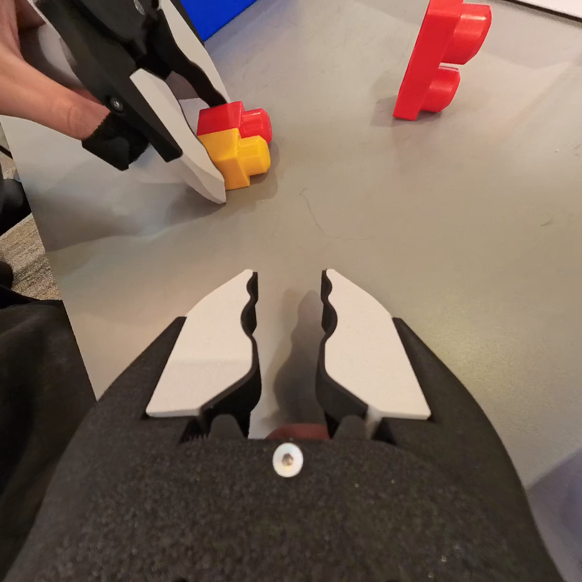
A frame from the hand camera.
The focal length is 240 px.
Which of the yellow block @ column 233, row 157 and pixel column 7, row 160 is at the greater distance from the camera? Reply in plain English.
Of the yellow block @ column 233, row 157 and pixel column 7, row 160, the camera is farther from pixel column 7, row 160.
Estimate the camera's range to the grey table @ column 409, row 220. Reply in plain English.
From the viewpoint of this photo, the grey table @ column 409, row 220 is 17 centimetres away.
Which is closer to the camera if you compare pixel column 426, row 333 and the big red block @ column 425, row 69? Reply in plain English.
Looking at pixel column 426, row 333 and the big red block @ column 425, row 69, the camera sits closer to pixel column 426, row 333.
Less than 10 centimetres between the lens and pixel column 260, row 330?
No.
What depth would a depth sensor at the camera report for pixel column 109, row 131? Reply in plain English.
The camera sees pixel column 109, row 131 at a depth of 14 centimetres.
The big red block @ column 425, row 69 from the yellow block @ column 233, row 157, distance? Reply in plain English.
Taking depth into account, the big red block @ column 425, row 69 and the yellow block @ column 233, row 157 are 15 centimetres apart.
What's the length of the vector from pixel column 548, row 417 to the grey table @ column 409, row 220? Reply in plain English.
Straight-line distance, pixel column 548, row 417 to the grey table @ column 409, row 220: 13 centimetres.
